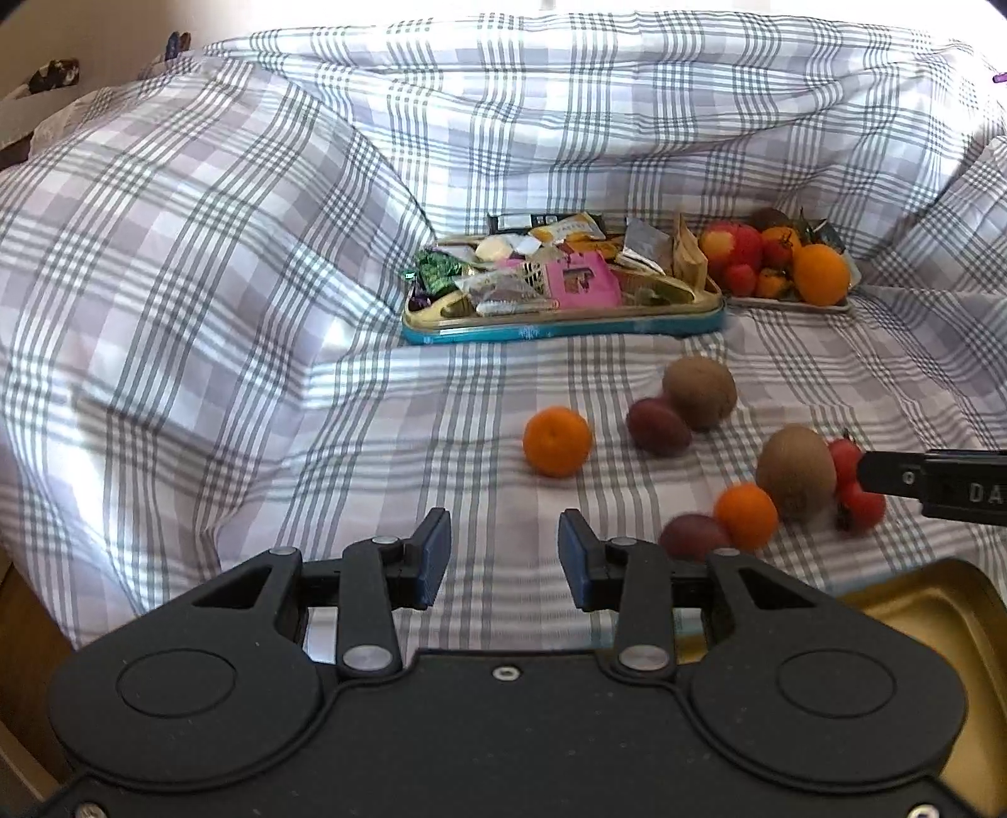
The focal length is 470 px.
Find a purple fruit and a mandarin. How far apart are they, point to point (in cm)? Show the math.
Purple fruit: pixel (658, 426), depth ~ 29.1 cm
Mandarin: pixel (556, 440), depth ~ 28.3 cm
Gap in the image plane ~ 6.8 cm
Depth gap = 29.1 - 28.3 = 0.8 cm
Total distance = sqrt(gap in the image plane**2 + depth gap**2) = sqrt(6.8**2 + 0.8**2) = 6.8 cm
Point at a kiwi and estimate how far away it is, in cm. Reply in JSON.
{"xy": [699, 392], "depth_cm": 29.9}
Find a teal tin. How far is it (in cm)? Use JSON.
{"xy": [560, 326], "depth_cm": 39.5}
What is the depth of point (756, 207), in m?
0.506
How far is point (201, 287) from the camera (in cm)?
28.2
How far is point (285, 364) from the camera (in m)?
0.365
